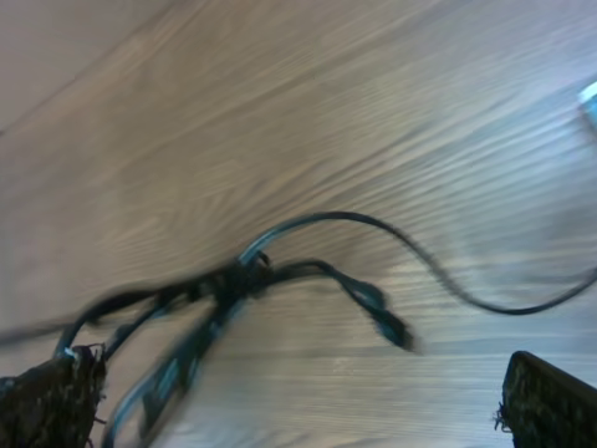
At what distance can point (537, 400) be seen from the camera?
8.0cm

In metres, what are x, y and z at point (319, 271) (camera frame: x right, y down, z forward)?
(0.022, 0.050, 0.419)

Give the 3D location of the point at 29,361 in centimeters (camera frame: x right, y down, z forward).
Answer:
(-51.8, 26.5, 78.7)

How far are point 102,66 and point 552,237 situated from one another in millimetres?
623

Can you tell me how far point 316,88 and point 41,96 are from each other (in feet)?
1.796

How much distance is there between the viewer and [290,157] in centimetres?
43.1

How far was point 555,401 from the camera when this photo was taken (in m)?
0.074

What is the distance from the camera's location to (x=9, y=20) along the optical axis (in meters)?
0.501

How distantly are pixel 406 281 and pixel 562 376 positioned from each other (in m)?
0.298

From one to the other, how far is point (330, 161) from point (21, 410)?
358 mm

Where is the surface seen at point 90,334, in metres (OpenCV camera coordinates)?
(-0.336, 0.178, 0.660)

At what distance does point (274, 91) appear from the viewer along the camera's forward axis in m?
0.437

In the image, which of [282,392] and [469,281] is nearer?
[469,281]

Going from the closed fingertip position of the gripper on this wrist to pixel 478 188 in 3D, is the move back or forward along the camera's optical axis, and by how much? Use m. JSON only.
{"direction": "forward", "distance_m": 0.236}

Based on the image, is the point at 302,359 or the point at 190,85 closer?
the point at 302,359

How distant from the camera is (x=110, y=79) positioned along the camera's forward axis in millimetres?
597

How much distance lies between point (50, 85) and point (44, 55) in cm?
9.4

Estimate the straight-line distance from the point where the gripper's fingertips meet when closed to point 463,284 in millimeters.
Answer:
284

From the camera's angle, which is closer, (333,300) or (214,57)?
(333,300)

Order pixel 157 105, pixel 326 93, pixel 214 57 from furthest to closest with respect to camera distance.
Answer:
pixel 157 105, pixel 214 57, pixel 326 93

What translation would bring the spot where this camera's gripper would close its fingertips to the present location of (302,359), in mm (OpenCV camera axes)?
(3, 112, 342)

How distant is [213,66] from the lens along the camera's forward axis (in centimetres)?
48.4

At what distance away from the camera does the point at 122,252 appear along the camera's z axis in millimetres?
603

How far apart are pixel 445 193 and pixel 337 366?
205 millimetres

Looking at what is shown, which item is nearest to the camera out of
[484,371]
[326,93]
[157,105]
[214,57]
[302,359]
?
[484,371]

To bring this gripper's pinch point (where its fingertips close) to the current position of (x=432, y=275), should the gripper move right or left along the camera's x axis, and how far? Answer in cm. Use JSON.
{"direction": "right", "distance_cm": 11.7}

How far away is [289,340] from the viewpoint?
1.463 feet
